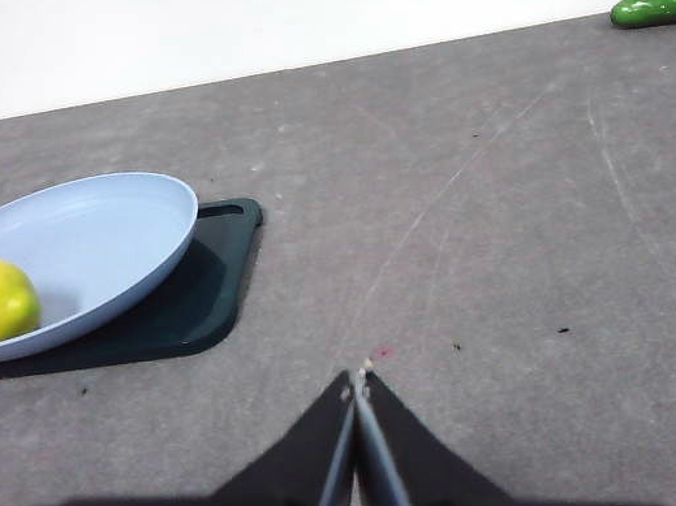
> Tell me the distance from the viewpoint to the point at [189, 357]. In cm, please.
Roughly 32 centimeters.
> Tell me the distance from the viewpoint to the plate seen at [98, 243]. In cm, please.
Roughly 42 centimeters.
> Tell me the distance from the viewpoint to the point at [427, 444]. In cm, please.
Roughly 9 centimeters.
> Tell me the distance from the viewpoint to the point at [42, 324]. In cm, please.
Roughly 36 centimeters.
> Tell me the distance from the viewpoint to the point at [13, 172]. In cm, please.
Roughly 61 centimeters.
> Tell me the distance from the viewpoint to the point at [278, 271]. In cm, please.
Roughly 38 centimeters.
